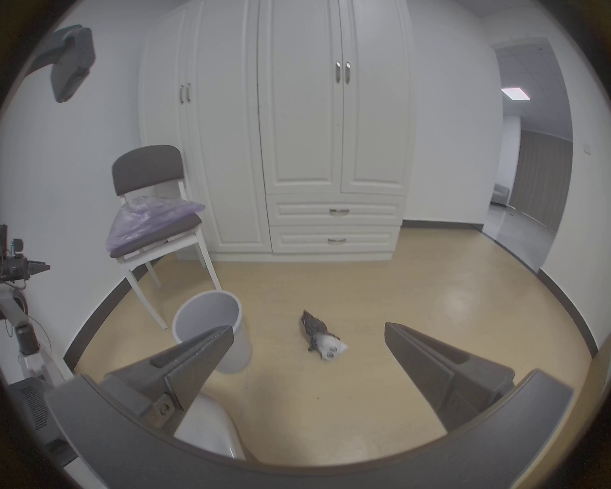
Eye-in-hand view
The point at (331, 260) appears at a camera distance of 1056 mm.
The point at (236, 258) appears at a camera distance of 1061 mm.
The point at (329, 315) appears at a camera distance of 711 mm.
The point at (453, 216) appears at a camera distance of 1428 mm.
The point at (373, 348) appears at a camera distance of 553 mm.
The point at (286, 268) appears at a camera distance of 1018 mm.
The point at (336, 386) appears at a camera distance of 442 mm.
